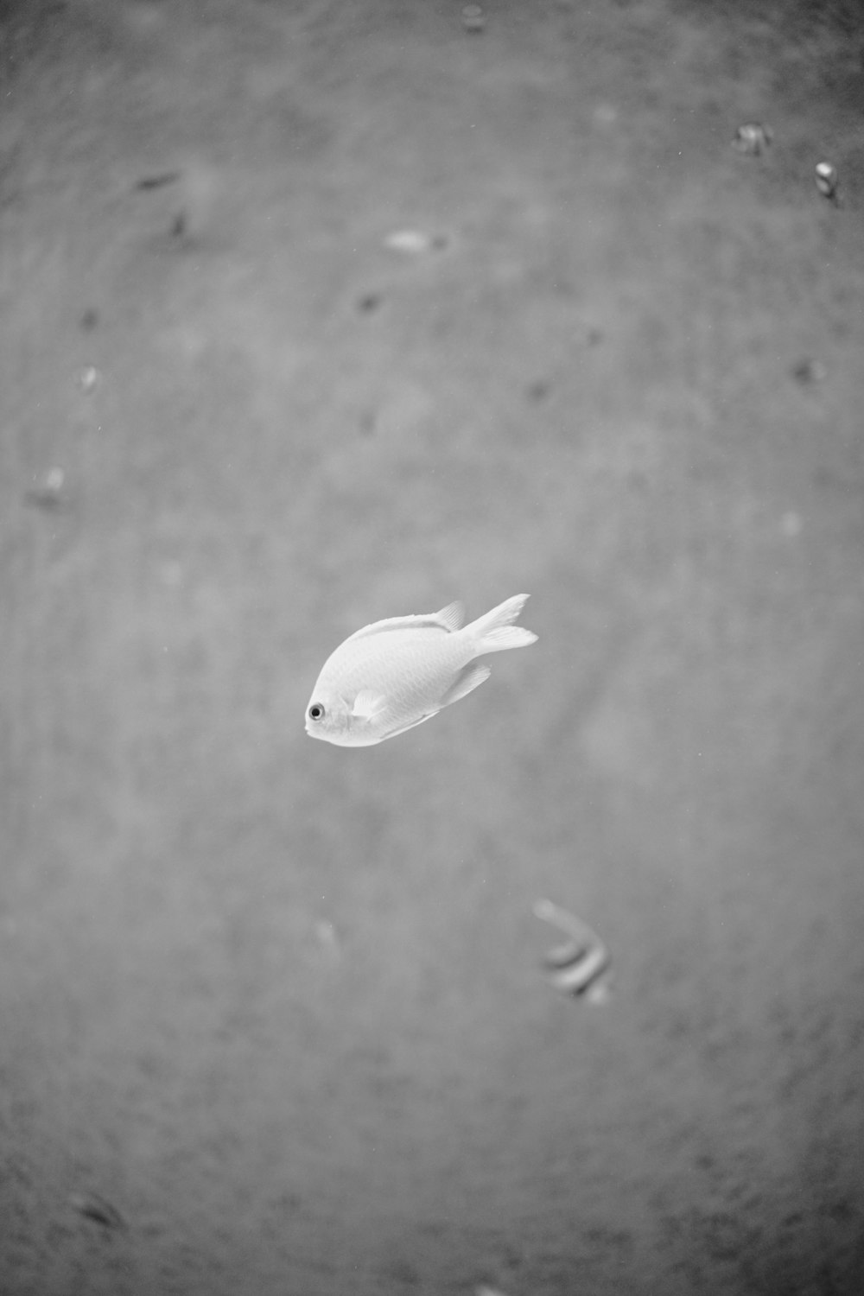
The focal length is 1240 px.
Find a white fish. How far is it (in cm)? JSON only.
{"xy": [407, 671], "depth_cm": 37.9}
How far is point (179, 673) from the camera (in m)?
0.408
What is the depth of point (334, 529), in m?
0.400
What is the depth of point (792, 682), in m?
0.398
